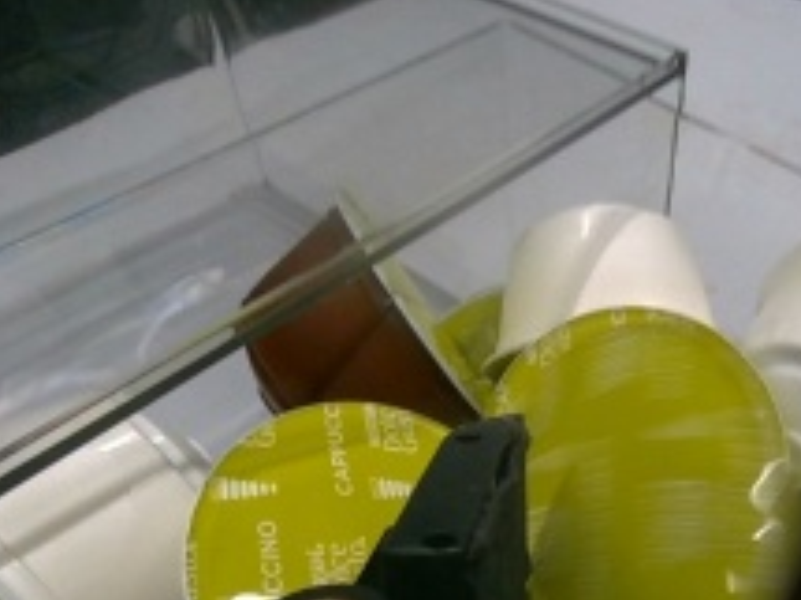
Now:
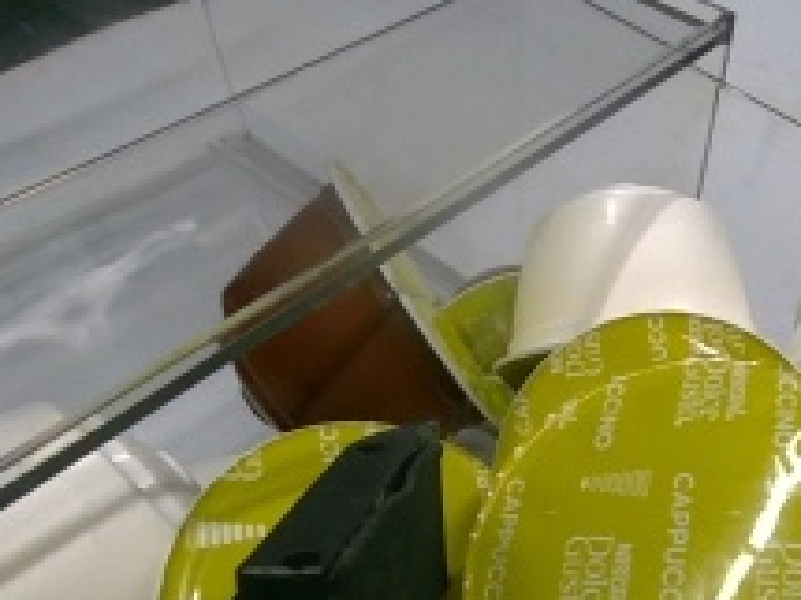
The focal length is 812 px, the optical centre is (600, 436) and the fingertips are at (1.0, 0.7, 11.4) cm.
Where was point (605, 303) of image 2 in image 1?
[576, 303]
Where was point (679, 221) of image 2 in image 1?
[644, 230]
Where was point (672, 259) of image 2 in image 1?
[636, 262]
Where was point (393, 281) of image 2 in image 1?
[387, 283]
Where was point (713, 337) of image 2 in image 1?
[668, 327]
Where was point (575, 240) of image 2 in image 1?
[552, 250]
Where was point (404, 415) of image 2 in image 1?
[403, 402]
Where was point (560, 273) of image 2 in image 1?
[538, 280]
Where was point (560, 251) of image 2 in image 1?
[539, 260]
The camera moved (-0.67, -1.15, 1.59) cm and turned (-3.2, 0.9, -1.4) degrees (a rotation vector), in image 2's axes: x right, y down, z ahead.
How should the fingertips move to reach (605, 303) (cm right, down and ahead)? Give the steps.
Same point in image 1: (576, 303)
Lens distortion: small
With the camera's turn undone = (576, 303) rotated by (3.2, -0.9, 1.4) degrees = (567, 255)
Parallax in y = 255 - 303 = -48 px
Pixels from centre = 255 - 436 = -181 px
Depth = (focal length * move down - pixels from centre * move ahead) / parallax = (812 * (-1.15) - (-181) * 1.59) / (-48) = (-933.8 - (-287.79)) / (-48) = -646.01 / (-48) = 13.5 cm
Right of the camera = (x - centre x) * depth / focal length = (605 - 600) * 13.5 / 812 = 0.1 cm
Down from the camera = (y - centre y) * depth / focal length = (303 - 436) * 13.5 / 812 = -2.2 cm
Offset = (right, down, depth) - fingertips = (0.1, -2.2, 13.5) - (1.0, 0.7, 11.4) = (-0.9, -2.9, 2.1) cm
Would closing now pinch that exact spot? no
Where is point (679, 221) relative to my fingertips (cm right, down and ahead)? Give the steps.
Same point in image 1: (644, 230)
Lens distortion: small
With the camera's turn undone = (644, 230) rotated by (3.2, -0.9, 1.4) degrees = (637, 182)
Parallax in x = 637 - 679 = -42 px
Pixels from centre = 637 - 600 = 37 px
Depth = (focal length * move right - pixels from centre * move ahead) / parallax = (812 * (-0.67) - 37 * 1.59) / (-42) = (-544.04 - 58.83) / (-42) = -602.87 / (-42) = 14.4 cm
Right of the camera = (x - centre x) * depth / focal length = (679 - 600) * 14.4 / 812 = 1.4 cm
Down from the camera = (y - centre y) * depth / focal length = (221 - 436) * 14.4 / 812 = -3.8 cm
Offset = (right, down, depth) - fingertips = (1.4, -3.8, 14.4) - (1.0, 0.7, 11.4) = (0.4, -4.5, 3.0) cm
Would closing now pinch that exact spot? no
